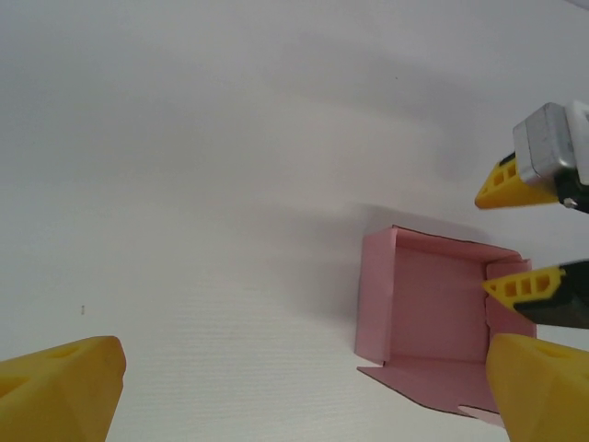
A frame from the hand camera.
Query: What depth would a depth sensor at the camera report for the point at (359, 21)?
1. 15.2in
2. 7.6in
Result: 1. 15.2in
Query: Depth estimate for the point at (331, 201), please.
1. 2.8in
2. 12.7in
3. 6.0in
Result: 2. 12.7in
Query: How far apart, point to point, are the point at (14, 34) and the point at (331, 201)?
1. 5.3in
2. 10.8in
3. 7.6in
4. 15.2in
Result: 2. 10.8in
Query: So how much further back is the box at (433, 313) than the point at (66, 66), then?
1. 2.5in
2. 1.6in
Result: 1. 2.5in
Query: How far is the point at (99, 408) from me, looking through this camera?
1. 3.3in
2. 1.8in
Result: 1. 3.3in
